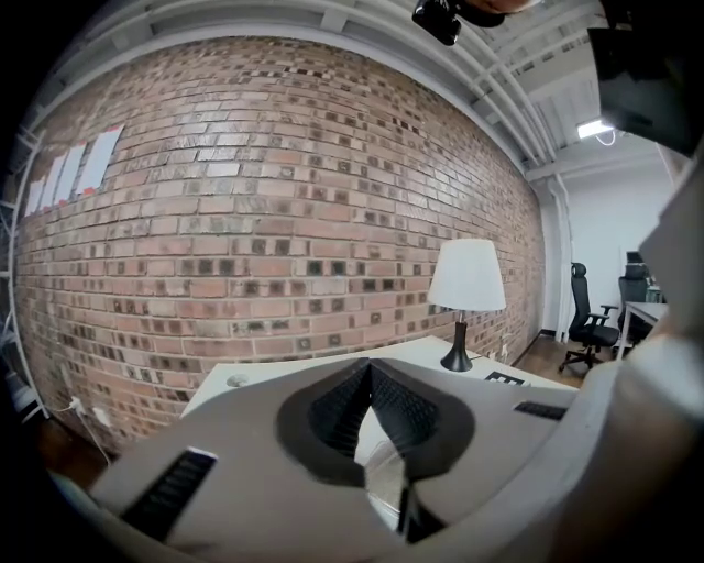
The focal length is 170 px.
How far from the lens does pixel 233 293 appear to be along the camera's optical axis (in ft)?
1.290

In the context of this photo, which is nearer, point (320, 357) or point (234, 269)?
point (234, 269)

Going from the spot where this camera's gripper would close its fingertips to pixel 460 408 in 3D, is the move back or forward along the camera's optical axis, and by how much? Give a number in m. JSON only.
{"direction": "back", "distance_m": 0.065}

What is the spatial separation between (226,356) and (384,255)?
0.603 metres

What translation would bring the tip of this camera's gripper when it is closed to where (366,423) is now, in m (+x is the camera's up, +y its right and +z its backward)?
(-0.212, 0.004, -0.131)

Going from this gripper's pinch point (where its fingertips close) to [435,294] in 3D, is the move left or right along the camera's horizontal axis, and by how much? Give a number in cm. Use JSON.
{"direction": "right", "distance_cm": 18.2}

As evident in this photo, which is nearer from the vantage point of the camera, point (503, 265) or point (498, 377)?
point (498, 377)

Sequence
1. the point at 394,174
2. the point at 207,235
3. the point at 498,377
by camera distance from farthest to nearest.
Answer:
the point at 394,174
the point at 207,235
the point at 498,377

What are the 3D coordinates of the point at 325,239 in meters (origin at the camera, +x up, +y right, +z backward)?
(0.116, -0.107, -0.495)

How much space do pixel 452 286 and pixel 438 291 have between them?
0.039m

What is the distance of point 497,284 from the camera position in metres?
0.335

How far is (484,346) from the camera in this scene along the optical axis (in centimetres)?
90.4

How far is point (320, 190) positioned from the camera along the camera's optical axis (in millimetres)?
482

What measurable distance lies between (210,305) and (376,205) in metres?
0.613

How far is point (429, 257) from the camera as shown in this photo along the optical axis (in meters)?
0.667

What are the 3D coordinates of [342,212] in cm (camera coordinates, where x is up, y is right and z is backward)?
(20.8, -5.6, -51.4)

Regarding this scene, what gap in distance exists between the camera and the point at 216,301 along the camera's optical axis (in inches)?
14.63

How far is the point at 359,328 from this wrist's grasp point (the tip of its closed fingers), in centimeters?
45.3

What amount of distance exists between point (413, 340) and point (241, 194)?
79.5 centimetres

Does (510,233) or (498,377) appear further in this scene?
(510,233)

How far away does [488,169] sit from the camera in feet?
3.053

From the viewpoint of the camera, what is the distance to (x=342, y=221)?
1.689 ft

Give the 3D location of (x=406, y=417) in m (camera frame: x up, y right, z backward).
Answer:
(-0.069, 0.023, -0.066)

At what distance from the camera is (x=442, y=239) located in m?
0.699

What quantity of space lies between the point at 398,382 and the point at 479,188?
1234mm

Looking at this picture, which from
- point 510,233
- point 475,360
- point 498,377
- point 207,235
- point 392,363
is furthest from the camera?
point 510,233

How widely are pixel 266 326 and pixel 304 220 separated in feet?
1.081
